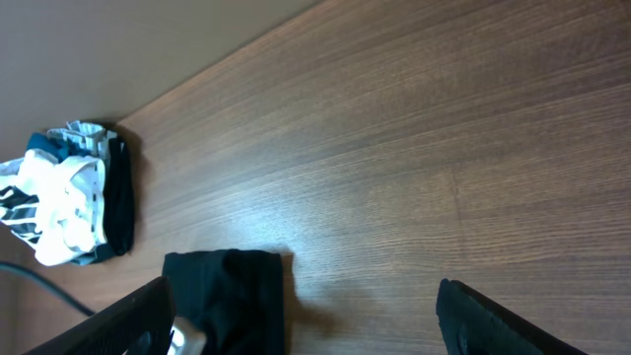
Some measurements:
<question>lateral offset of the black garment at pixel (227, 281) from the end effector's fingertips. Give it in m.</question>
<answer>left 0.112</answer>
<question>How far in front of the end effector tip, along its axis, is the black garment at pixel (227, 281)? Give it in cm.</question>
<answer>24.7</answer>
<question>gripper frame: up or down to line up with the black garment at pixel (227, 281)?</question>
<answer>down</answer>
